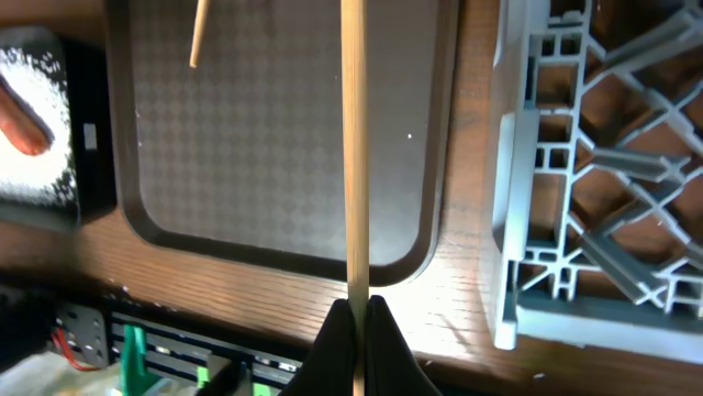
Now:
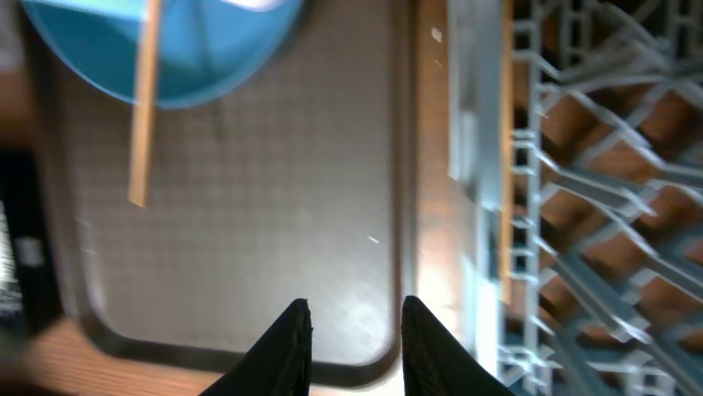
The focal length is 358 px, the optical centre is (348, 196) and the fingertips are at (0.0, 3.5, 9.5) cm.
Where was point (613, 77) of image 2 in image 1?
out of view
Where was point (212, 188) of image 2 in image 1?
[259, 84]
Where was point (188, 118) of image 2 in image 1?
[241, 11]
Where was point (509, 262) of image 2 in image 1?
[544, 156]
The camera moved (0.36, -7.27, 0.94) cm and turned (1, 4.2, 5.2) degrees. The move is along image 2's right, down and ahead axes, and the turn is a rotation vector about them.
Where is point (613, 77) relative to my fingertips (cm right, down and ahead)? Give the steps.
Same point in image 1: out of view, so can't triangulate
Depth ≈ 19.3 cm
Right of the camera ≈ 14.5 cm
Down from the camera ≈ -6.5 cm
Offset = (right, down, depth) - fingertips = (14.5, -6.5, 19.3) - (0.0, 3.5, 9.5) = (14.5, -10.0, 9.8) cm
Would closing now pinch that exact spot? no
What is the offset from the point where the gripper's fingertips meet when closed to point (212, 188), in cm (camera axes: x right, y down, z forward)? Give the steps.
Same point in image 1: (259, 84)
Lens distortion: small
Corrected for the turn = (259, 84) rotated by (-1, -4.2, -5.2) degrees = (221, 98)
Shift in y = 98 - 188 = -90 px
Pixels from centre = 98 - 196 = -98 px
Depth = (focal length · move down - pixels from centre · move ahead) / shift = (358 · (-7.27) - (-98) · 0.94) / (-90) = (-2602.66 - (-92.12)) / (-90) = -2510.54 / (-90) = 27.9 cm
Right of the camera = (x - centre x) · depth / focal length = (212 - 348) · 27.9 / 358 = -10.6 cm
Down from the camera = (y - centre y) · depth / focal length = (188 - 196) · 27.9 / 358 = -0.6 cm
Offset = (right, down, depth) - fingertips = (-10.6, -0.6, 27.9) - (0.0, 3.5, 9.5) = (-10.6, -4.1, 18.4) cm
Would closing now pinch that exact spot? no
